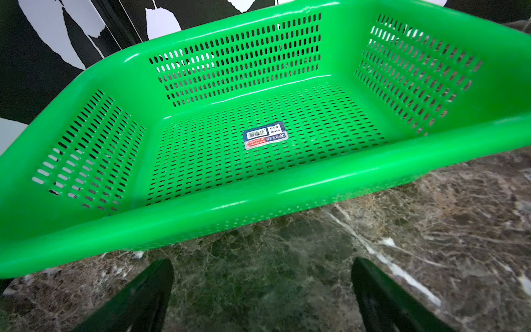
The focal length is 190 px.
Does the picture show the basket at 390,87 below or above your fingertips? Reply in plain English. The basket at 390,87 appears above the fingertips in the picture.
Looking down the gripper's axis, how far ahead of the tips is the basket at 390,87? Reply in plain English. The approach-axis offset between the TCP and the basket at 390,87 is 0.167 meters.
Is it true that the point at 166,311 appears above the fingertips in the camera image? No.
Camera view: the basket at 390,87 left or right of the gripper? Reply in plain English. In this image, the basket at 390,87 sits on the gripper's right.
